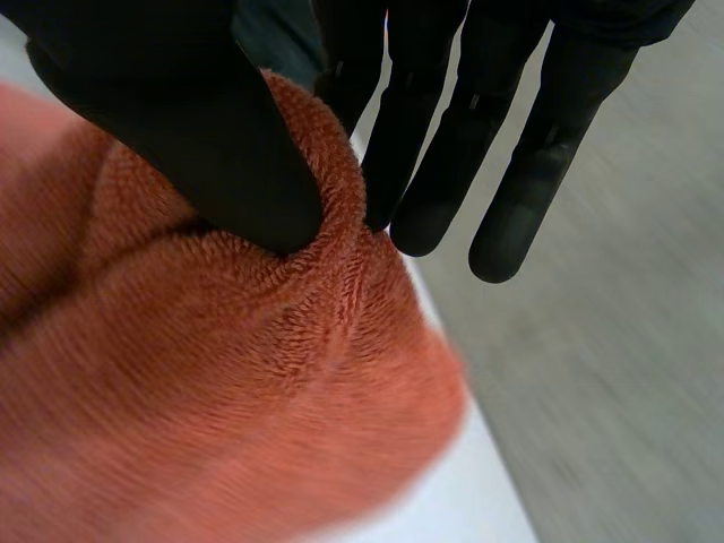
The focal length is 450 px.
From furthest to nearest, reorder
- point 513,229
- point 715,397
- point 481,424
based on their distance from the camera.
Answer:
point 481,424
point 715,397
point 513,229

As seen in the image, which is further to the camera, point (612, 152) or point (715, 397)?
point (612, 152)

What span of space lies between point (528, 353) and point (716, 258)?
0.827ft

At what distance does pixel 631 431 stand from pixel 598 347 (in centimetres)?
10.6

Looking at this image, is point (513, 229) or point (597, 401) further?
point (597, 401)

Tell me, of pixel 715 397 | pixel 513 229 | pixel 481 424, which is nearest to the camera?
pixel 513 229

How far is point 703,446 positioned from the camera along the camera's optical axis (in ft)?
1.663

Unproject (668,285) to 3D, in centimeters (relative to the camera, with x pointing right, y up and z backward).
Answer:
(39.0, -2.2, -55.5)

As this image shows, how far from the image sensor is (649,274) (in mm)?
568

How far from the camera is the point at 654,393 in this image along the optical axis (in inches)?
21.28

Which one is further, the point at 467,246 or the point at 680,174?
the point at 467,246

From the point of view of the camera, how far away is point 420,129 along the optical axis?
138 millimetres

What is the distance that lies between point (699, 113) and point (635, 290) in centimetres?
24.5

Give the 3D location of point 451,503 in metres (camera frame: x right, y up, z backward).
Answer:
(0.089, -0.224, -0.420)

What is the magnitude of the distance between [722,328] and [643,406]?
12.8 centimetres

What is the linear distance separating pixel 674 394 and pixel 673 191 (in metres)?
0.256

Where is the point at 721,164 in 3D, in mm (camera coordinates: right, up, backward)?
(454, 129, -551)

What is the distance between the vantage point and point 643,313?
1.849ft

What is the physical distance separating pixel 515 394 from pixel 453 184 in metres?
0.564

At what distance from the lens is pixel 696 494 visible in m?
0.502

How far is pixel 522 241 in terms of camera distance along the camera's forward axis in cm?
12.4

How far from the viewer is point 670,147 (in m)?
0.584

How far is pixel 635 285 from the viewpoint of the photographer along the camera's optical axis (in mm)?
574
